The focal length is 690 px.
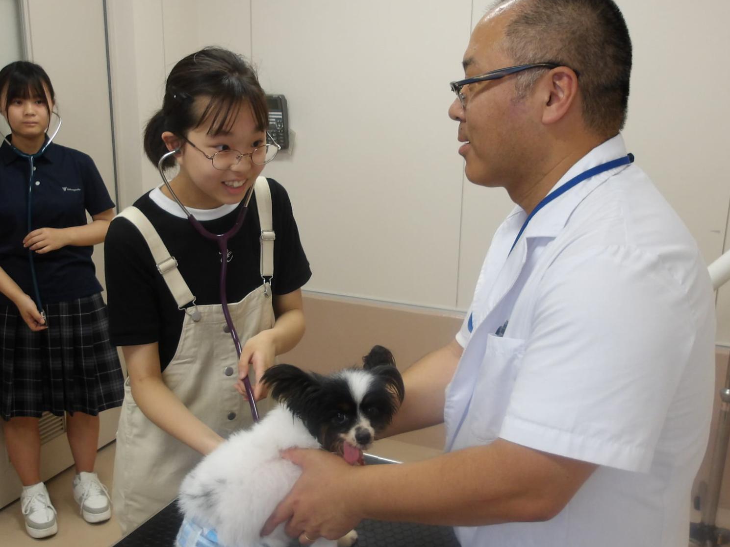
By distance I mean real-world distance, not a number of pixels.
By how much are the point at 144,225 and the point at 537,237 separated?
739 mm

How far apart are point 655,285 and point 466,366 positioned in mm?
369

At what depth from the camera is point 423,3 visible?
2.86 m

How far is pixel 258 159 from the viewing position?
4.50ft

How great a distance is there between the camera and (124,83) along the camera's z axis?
3.01m

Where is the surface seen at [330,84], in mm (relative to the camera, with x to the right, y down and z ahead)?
(-157, -837, 3100)

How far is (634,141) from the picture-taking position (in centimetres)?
266

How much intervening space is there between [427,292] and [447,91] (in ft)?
2.84

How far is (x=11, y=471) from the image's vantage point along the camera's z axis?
108 inches

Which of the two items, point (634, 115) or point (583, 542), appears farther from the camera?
point (634, 115)

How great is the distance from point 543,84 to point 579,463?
52cm

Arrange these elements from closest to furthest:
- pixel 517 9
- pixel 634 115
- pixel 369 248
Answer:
pixel 517 9
pixel 634 115
pixel 369 248

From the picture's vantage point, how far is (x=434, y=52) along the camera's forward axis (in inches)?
113

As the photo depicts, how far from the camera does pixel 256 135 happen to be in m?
1.34

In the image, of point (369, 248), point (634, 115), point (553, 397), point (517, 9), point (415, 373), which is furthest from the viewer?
point (369, 248)

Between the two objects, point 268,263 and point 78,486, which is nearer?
point 268,263

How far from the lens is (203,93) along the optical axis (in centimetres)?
130

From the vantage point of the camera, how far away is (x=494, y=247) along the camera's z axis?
134 cm

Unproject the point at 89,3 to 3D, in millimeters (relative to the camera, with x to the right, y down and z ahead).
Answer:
(-1146, -1123, 2867)

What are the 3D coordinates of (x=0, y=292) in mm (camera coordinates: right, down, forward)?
(-1303, 66, 2414)

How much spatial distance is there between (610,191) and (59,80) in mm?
2462

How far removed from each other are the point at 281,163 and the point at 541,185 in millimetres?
2319

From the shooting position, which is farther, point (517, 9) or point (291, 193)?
point (291, 193)
